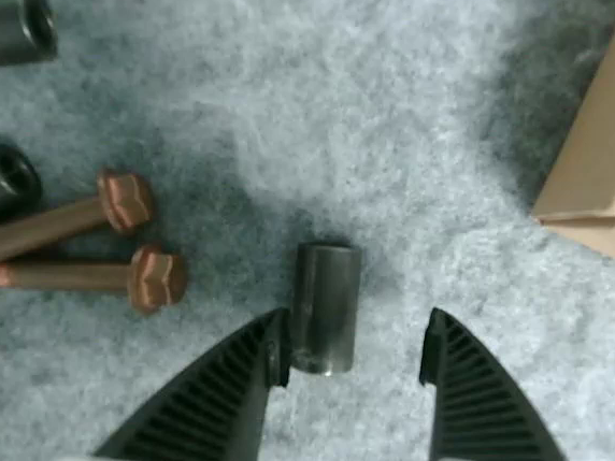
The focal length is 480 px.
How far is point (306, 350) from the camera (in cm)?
12.6
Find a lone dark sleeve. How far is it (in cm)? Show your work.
Position in the image: (327, 307)
Edges: (318, 374), (329, 243)
Apparent span = √((329 − 318)² + (374 − 243)²) = 131 px
Real span ≈ 3.4 cm
Distance from the camera = focal length × real span ÷ apparent span = 480 × 3.4 ÷ 131 = 12.5 cm
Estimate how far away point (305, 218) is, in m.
0.138
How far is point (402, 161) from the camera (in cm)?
13.8
